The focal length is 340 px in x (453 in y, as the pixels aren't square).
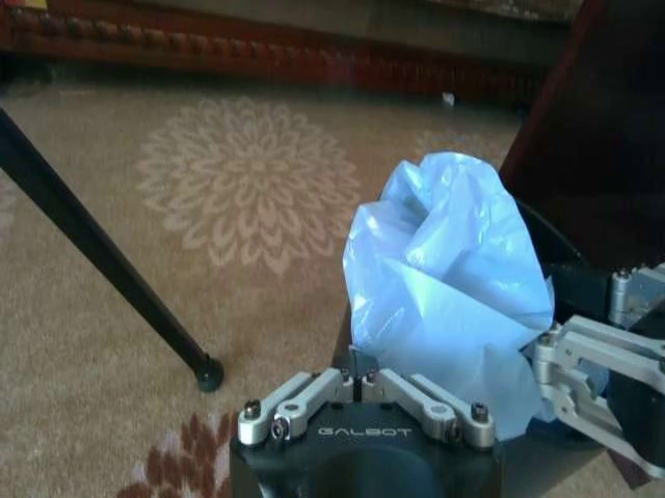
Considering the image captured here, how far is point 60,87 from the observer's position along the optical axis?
69.6 centimetres

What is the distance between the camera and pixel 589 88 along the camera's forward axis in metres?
0.574

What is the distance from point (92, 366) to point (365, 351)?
0.384m

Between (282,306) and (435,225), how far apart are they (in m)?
0.372

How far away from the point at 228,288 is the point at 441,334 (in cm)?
41.0

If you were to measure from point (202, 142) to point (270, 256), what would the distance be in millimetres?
280

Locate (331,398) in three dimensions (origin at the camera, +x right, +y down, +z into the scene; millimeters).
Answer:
(-3, 46, 144)

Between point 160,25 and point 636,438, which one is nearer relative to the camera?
point 636,438

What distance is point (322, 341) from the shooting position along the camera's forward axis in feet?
1.684

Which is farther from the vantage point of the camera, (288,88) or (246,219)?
(288,88)

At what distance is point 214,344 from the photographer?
46.8 cm

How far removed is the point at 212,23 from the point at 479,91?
2.457ft

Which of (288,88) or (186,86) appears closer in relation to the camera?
(186,86)

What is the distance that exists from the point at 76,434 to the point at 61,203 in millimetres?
233

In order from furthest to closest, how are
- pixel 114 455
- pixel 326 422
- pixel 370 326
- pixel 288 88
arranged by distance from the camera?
1. pixel 288 88
2. pixel 114 455
3. pixel 370 326
4. pixel 326 422

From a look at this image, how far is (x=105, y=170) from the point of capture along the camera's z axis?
0.598 m

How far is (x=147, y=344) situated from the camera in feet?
1.452

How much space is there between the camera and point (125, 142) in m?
0.652

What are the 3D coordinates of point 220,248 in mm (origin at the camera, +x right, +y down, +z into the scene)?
(-195, -6, 563)

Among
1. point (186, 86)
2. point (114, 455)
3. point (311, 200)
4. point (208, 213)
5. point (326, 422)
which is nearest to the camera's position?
point (326, 422)

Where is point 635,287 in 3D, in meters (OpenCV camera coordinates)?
(0.177, 0.016, 0.201)

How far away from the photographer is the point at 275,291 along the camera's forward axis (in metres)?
0.544

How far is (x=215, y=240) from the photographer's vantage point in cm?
57.2
